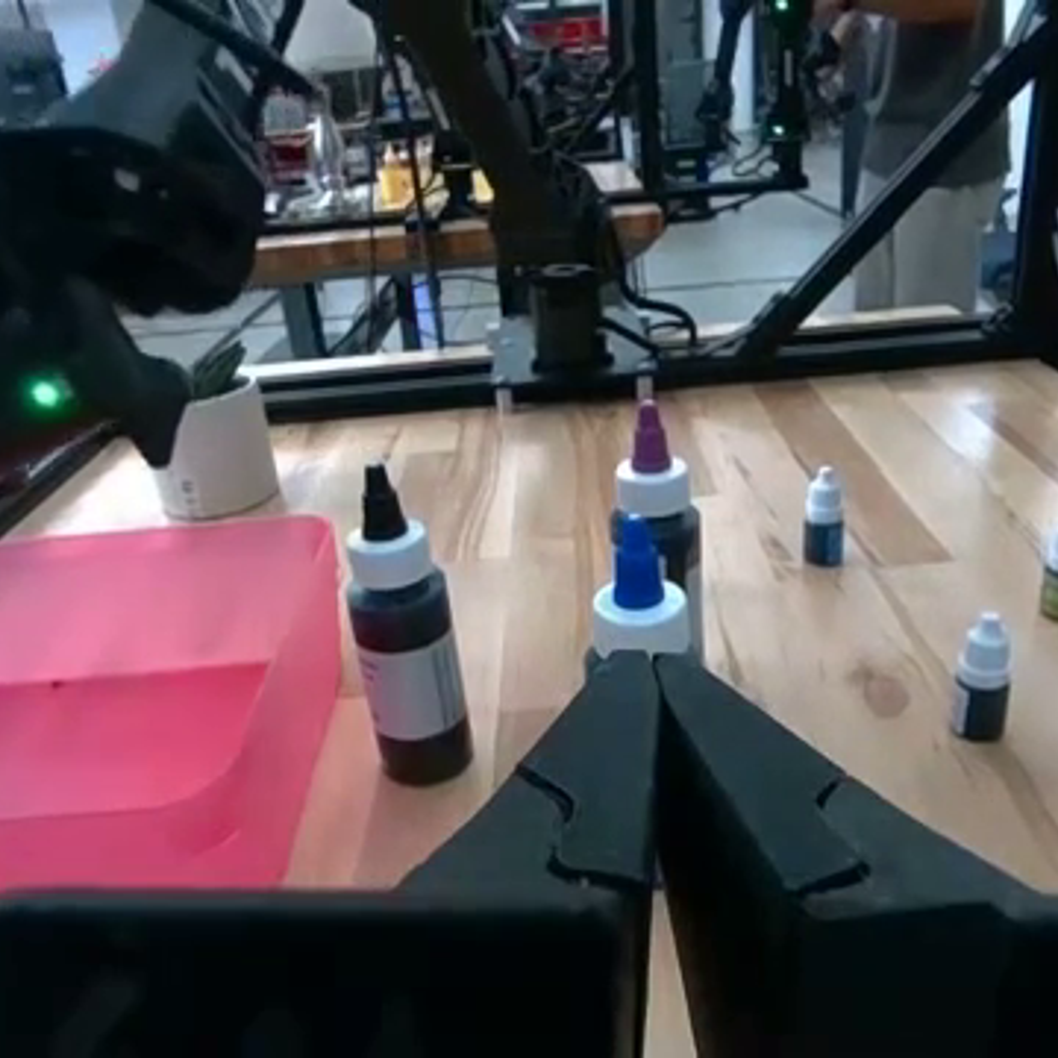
**Question:** Need the closer of the white cap at pixel column 827, row 489 and the small white pot at pixel column 221, row 474 to the camera.
**Answer:** the white cap

**Question:** Width across the bottle at pixel column 398, row 601, please. Measure in meters.
**Answer:** roughly 0.033 meters

**Question:** distance camera the bottle at pixel column 398, row 601
Measure in meters.
**Answer:** roughly 0.321 meters

